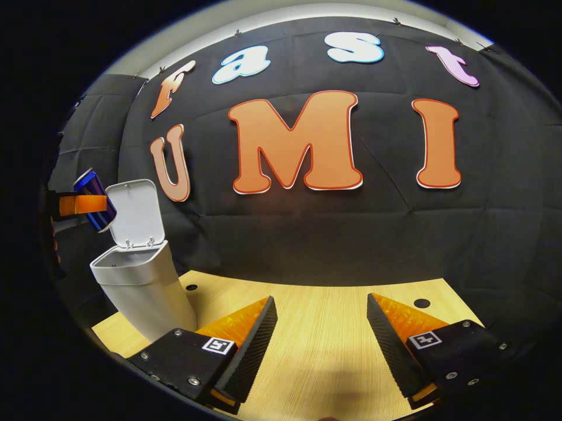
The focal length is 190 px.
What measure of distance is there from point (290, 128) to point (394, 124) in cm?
28.2

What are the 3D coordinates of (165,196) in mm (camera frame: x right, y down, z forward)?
(-479, -66, 667)

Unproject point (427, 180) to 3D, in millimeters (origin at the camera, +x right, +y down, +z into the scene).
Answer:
(388, -97, 387)

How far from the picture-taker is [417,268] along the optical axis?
46.1 cm

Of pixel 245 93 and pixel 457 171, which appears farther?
pixel 245 93

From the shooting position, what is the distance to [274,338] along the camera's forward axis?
0.365m

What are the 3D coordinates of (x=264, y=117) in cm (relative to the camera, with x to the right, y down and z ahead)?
(-5.6, -29.8, 47.1)

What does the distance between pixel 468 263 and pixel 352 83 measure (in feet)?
2.587

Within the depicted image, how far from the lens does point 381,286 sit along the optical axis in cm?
51.7

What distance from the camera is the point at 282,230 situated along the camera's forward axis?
0.553 m

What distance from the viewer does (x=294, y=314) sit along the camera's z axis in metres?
0.457

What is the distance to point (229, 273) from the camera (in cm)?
68.7

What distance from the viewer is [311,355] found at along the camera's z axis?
29.1 centimetres

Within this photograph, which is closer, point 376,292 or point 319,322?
point 319,322

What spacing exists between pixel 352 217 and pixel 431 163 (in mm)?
291

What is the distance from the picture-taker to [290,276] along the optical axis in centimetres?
60.5

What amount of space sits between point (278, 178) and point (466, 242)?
25.86 inches

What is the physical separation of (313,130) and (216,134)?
0.307 metres

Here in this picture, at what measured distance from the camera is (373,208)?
0.455 meters

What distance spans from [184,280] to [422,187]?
0.952 metres
